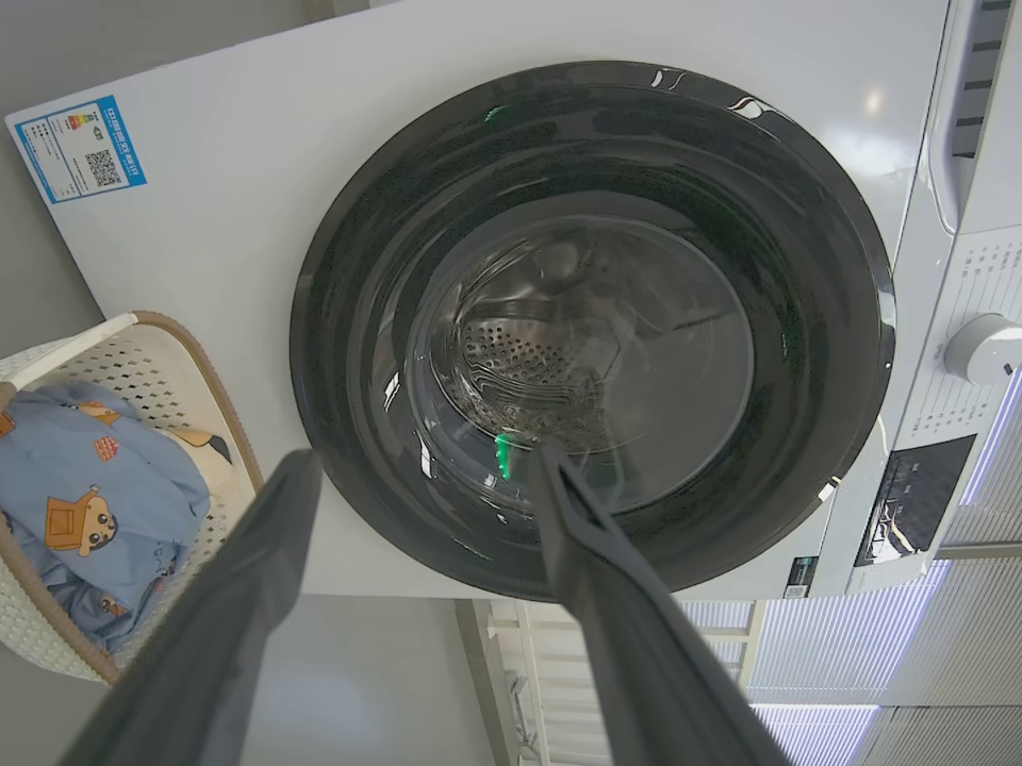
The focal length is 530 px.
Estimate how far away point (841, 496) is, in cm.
46.7
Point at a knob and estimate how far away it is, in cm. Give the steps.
Pixel: (984, 350)
Edge pixels: (968, 382), (1004, 317)
Apparent size = √((1004 - 968)² + (382 - 317)²) = 74 px
True size ≈ 5.3 cm
Distance = focal length · true size / apparent size = 530 · 5.3 / 74 = 38.0 cm
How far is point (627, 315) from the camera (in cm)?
44.5
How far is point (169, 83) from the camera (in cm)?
37.3
